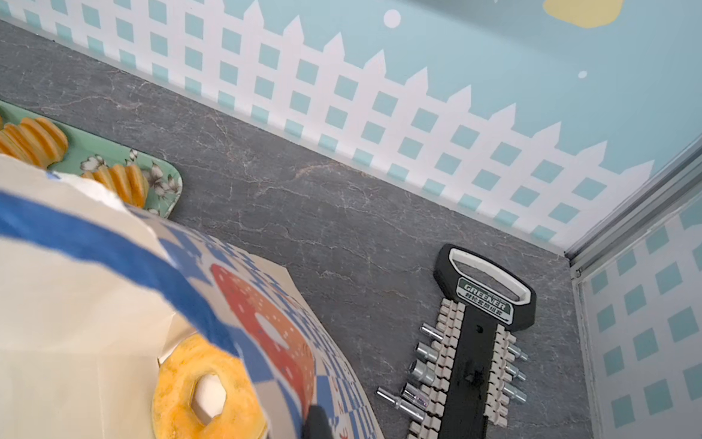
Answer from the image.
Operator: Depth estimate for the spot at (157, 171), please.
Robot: About 48.8 centimetres.
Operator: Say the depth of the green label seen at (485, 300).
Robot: About 52.5 centimetres.
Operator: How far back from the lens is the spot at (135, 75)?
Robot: About 58.5 centimetres.
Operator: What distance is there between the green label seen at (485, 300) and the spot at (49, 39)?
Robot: About 77.3 centimetres.
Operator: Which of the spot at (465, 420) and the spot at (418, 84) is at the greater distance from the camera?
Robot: The spot at (418, 84).
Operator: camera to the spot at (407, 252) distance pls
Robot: About 55.0 centimetres.
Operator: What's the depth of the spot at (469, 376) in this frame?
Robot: About 45.4 centimetres.
